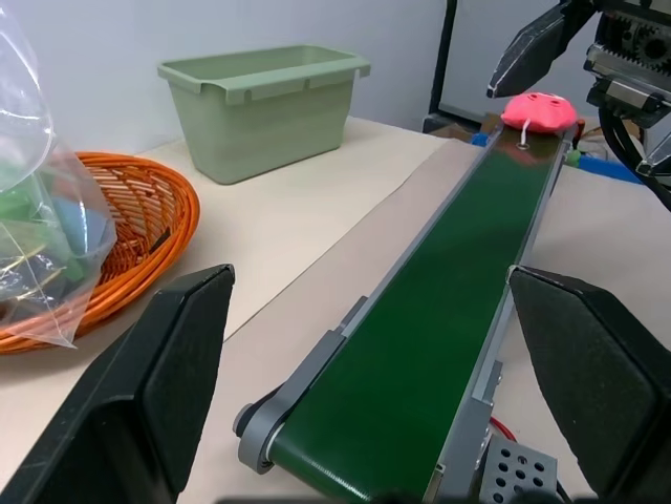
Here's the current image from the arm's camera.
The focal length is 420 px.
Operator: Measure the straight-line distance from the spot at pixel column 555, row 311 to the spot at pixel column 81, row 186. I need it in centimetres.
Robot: 38.1 centimetres
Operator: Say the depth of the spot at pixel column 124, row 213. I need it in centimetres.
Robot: 45.7 centimetres
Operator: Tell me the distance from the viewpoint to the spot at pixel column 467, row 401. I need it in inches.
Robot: 9.2 inches
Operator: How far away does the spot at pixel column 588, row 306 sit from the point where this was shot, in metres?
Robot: 0.074 metres
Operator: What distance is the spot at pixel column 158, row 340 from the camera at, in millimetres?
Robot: 65 millimetres
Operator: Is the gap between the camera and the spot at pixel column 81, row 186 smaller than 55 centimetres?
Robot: yes
